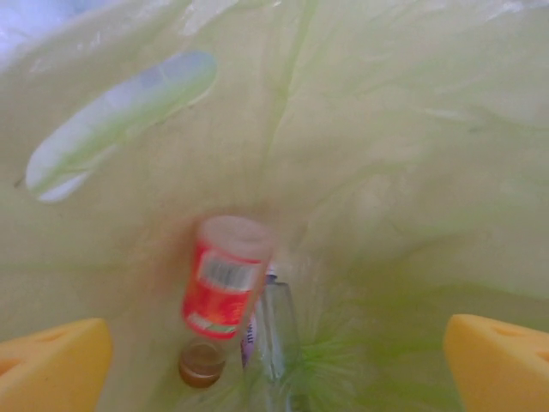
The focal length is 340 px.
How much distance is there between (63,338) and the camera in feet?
0.253

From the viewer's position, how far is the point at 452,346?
0.299 feet

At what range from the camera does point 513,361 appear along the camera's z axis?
0.068 meters

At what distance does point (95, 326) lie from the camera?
0.089 metres

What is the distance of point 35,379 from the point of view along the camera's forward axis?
0.066 metres

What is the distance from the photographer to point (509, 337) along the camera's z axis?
0.244 feet

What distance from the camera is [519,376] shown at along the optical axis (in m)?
0.066
